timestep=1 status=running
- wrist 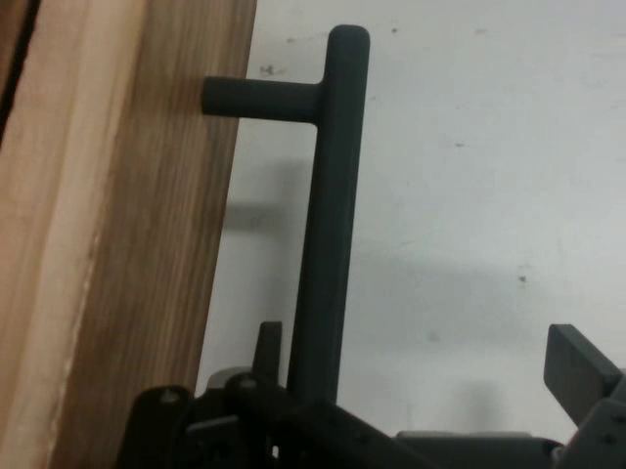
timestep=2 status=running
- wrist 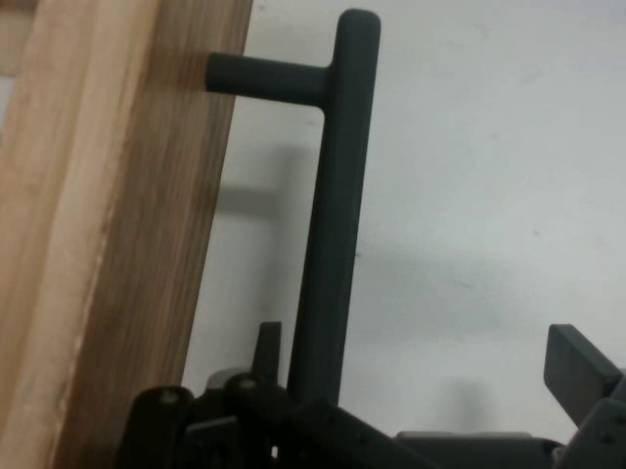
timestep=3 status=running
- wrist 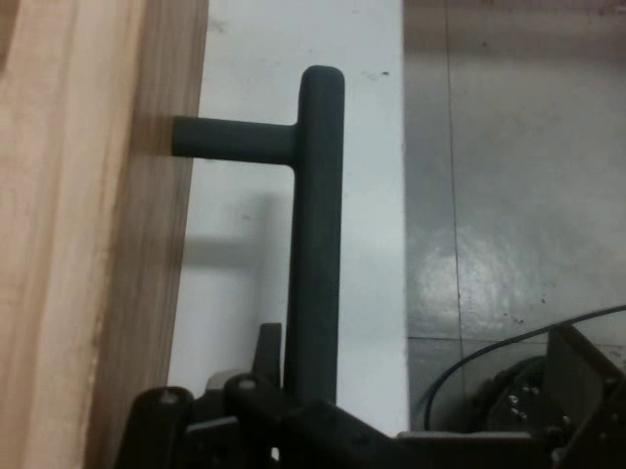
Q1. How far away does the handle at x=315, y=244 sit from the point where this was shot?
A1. 0.174m

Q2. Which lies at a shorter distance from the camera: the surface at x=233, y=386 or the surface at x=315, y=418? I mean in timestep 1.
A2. The surface at x=315, y=418

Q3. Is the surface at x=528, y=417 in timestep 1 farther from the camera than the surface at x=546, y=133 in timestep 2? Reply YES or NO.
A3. NO

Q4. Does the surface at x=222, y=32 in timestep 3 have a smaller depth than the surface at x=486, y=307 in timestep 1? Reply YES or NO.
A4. NO

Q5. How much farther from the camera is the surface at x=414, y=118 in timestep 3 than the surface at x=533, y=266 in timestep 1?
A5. 0.778m

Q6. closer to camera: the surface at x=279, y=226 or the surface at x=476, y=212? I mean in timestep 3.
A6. The surface at x=279, y=226

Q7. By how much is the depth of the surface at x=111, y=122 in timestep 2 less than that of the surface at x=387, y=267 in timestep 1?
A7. 0.151m

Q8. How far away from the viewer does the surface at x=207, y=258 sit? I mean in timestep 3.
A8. 0.264m

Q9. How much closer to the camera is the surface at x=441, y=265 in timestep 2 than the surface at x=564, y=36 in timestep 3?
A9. 0.853m

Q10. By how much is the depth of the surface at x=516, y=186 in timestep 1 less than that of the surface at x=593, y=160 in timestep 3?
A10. 0.775m

